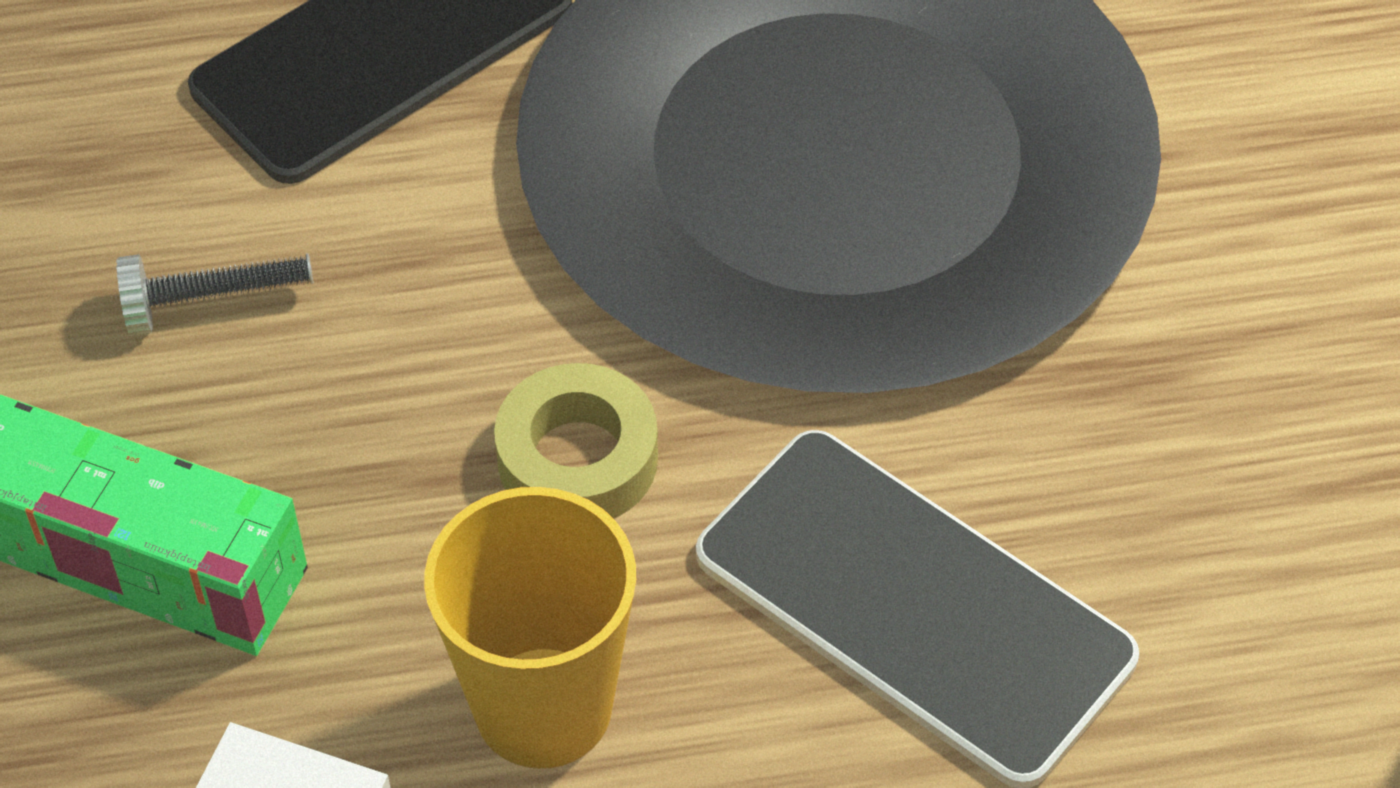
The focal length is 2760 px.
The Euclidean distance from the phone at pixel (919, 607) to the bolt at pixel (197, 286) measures 28.9 centimeters.
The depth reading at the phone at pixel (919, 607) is 93.7 centimeters.
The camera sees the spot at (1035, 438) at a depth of 98.7 centimeters.
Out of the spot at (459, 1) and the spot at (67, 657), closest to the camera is the spot at (67, 657).
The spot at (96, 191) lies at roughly 105.3 centimeters from the camera.
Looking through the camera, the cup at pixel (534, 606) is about 91.5 centimeters away.
